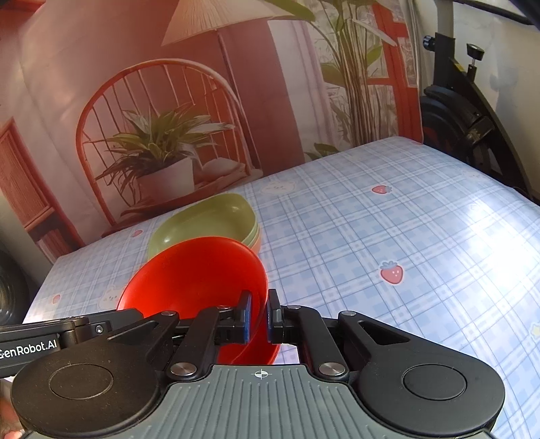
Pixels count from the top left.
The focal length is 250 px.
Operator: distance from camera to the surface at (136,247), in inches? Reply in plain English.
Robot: The camera is separated from the surface at (136,247) by 17.3 inches.
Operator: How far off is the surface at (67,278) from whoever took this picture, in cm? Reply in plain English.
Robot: In this image, the depth of the surface at (67,278) is roughly 43.6 centimeters.
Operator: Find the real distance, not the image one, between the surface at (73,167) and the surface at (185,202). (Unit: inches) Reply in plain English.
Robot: The 3D distance between the surface at (73,167) and the surface at (185,202) comes to 12.7 inches.
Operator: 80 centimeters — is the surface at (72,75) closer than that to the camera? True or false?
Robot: True.
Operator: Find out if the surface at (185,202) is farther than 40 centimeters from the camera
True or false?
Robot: True.
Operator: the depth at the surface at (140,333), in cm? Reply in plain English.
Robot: In this image, the depth of the surface at (140,333) is roughly 7.7 centimeters.
